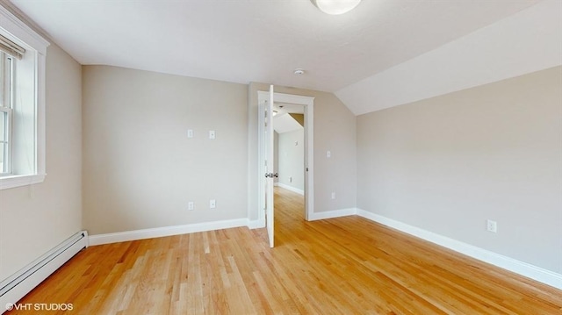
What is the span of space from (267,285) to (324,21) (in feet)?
7.78

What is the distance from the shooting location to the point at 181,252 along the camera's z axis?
102 inches

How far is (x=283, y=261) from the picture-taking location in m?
2.40

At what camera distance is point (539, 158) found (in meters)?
2.05

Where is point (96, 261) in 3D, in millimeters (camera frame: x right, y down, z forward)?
(-2005, 1133, 2361)

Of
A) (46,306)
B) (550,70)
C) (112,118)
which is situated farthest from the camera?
(112,118)

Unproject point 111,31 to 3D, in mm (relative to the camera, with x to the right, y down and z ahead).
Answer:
(-1582, -1177, 2027)

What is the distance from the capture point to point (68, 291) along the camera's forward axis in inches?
72.8

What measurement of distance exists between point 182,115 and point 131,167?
3.20ft

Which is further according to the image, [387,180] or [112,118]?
[387,180]

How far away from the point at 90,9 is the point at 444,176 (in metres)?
4.06

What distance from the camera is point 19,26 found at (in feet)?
5.75

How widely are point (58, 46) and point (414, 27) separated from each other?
3.55 m

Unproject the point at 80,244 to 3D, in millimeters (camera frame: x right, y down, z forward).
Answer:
(-2394, 1037, 2598)

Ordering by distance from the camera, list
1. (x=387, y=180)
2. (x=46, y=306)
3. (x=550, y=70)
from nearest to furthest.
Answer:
(x=46, y=306) < (x=550, y=70) < (x=387, y=180)

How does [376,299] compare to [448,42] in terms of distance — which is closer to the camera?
[376,299]

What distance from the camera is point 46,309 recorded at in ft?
5.38

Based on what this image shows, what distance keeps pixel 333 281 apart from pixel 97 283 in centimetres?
215

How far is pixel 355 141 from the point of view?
427 centimetres

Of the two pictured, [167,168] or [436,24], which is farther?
[167,168]

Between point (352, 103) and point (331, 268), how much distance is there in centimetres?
290

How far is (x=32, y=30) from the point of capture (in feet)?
6.16

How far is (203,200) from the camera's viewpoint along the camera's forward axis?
3.30 metres
